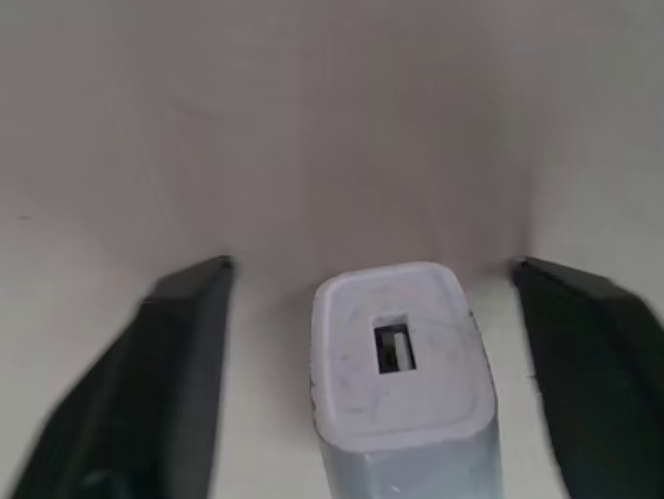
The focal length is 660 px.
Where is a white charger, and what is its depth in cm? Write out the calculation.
Pixel: (399, 368)
Edge pixels: (324, 453), (497, 438)
Apparent size = sqrt((497 - 324)**2 + (453 - 438)**2) = 174 px
Real size ~ 2.2 cm
Distance = focal length * real size / apparent size = 660 * 2.2 / 174 = 8.3 cm
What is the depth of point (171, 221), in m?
0.101
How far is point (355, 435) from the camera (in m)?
0.083
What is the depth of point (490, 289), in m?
0.108
